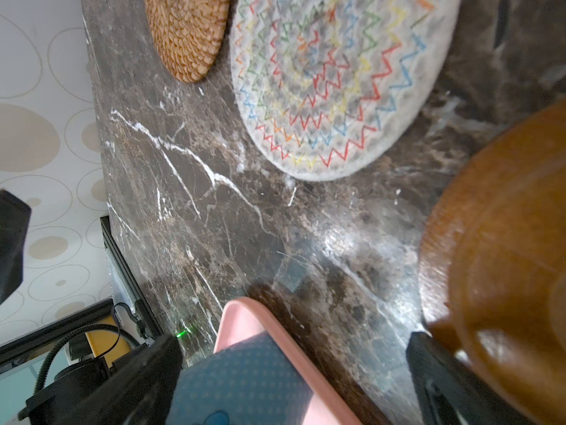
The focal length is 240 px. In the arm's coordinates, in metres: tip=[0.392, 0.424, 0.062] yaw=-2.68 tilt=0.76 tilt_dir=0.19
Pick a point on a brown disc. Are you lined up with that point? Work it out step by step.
Brown disc: pixel (187, 24)
Spot straight below the gripper: (346, 295)
Error right in the image ≈ -0.119 m
Error up in the image ≈ 0.141 m
Image right, in the arm's axes = (cos(yaw), sin(yaw)) = (cos(-2.68), sin(-2.68)) = (-0.895, -0.445)
Image up, in the arm's axes = (-sin(yaw), cos(yaw)) = (0.445, -0.895)
Move = error right × image right + error up × image up = -0.119 × (-0.895, -0.445) + 0.141 × (0.445, -0.895) = (0.169, -0.073) m
New position = tip + move = (0.392, 0.424) + (0.169, -0.073) = (0.561, 0.351) m
Distance to move = √(0.169² + (-0.073)²) = 0.184 m
Lined up (within 0.02 m)? 0.184 ≥ 0.02, so no
